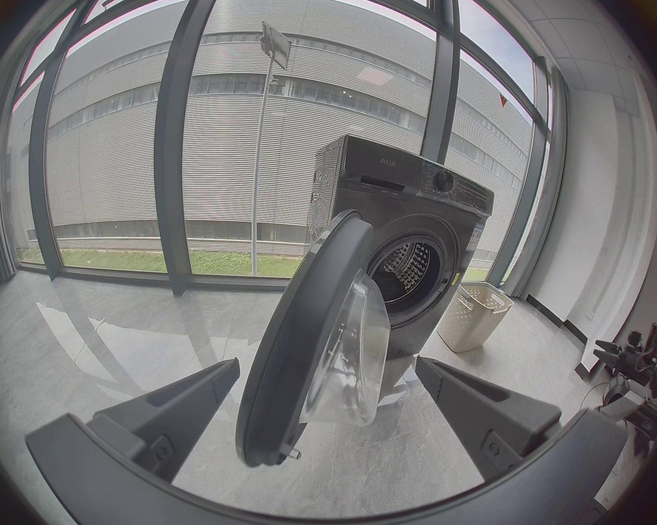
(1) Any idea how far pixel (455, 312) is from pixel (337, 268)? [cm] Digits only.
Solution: 107.2
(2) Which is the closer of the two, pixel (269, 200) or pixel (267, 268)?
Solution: pixel (269, 200)
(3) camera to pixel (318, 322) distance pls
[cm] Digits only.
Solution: 13.9
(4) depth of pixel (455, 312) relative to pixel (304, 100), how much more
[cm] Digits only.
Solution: 13.1
